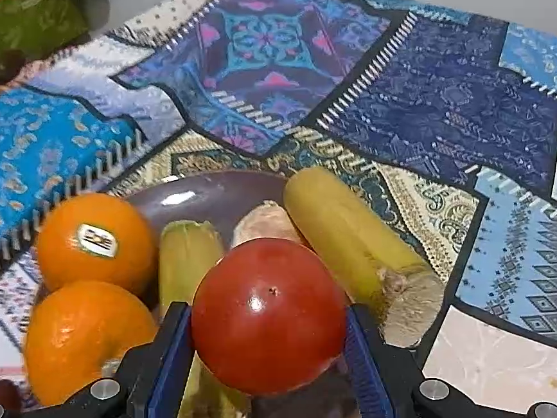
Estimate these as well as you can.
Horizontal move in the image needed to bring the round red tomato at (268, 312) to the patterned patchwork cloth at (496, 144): right.
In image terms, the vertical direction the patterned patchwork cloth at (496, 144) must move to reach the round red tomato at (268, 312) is down.
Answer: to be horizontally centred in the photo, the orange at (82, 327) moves right.
